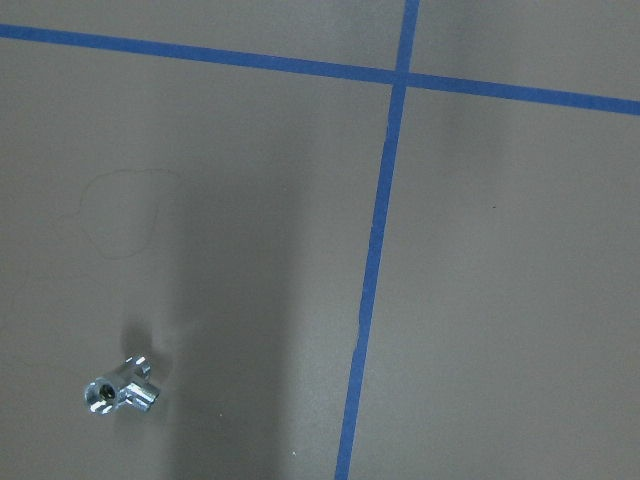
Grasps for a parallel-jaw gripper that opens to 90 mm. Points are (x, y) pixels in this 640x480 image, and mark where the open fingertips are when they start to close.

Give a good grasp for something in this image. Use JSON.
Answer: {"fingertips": [[108, 416], [146, 357]]}

